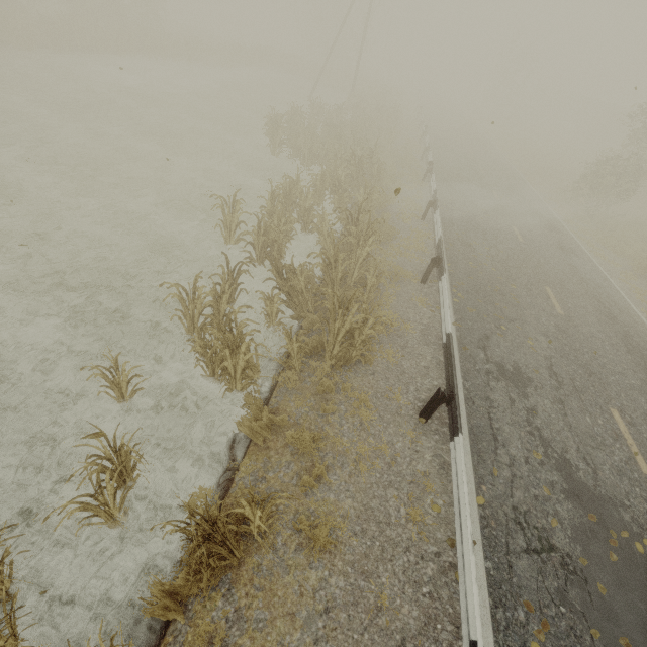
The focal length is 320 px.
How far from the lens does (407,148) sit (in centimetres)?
2114

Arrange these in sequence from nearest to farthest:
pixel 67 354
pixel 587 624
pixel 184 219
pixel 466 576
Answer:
pixel 466 576 < pixel 587 624 < pixel 67 354 < pixel 184 219

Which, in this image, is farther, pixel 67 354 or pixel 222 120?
pixel 222 120

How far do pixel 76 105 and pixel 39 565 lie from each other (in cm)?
2051

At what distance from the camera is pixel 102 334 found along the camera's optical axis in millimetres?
6891

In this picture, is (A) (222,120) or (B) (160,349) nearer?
(B) (160,349)

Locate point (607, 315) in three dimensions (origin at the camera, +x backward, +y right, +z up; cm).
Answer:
(-1064, 933, 25)

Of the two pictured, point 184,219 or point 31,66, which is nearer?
point 184,219

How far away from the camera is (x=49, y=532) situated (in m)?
4.36

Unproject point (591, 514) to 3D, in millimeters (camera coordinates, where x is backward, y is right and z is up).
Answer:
(-5387, 4469, -3173)

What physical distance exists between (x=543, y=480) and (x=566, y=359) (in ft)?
13.3

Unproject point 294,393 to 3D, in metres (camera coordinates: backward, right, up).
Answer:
(-6.26, -0.56, -1.36)

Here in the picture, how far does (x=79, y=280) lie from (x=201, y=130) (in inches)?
543

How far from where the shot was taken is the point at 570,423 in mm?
6789

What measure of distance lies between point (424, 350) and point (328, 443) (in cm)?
357

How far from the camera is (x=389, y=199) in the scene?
522 inches

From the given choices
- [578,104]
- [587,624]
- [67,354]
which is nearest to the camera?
[587,624]

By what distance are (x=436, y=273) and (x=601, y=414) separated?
563 centimetres

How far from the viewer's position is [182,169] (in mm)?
13852

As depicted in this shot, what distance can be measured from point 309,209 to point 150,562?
979cm

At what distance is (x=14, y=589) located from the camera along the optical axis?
3869 millimetres

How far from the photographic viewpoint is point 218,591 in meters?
3.94

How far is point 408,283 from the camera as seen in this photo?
9.95 m
